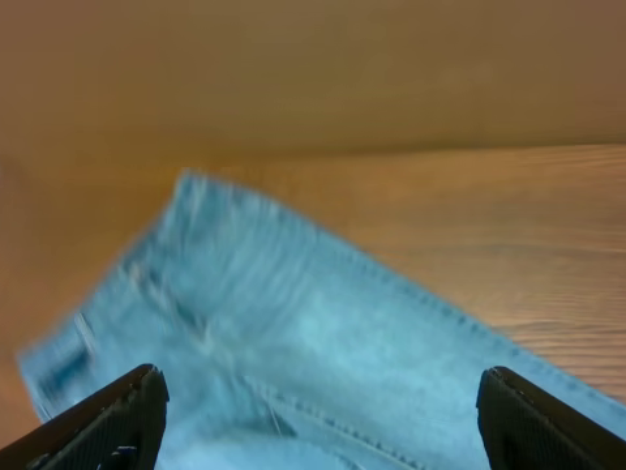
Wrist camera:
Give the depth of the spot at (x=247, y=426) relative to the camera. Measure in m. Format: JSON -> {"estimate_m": 0.493}
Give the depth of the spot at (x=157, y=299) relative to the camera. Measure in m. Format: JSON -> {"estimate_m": 0.612}
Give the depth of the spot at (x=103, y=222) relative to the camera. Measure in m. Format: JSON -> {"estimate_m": 0.719}
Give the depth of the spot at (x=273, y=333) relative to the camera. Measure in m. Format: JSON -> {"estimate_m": 0.542}
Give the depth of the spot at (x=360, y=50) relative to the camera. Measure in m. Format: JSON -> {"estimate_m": 0.498}
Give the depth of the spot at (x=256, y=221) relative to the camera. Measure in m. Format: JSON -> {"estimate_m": 0.635}
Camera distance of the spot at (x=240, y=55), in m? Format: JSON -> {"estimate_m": 0.526}
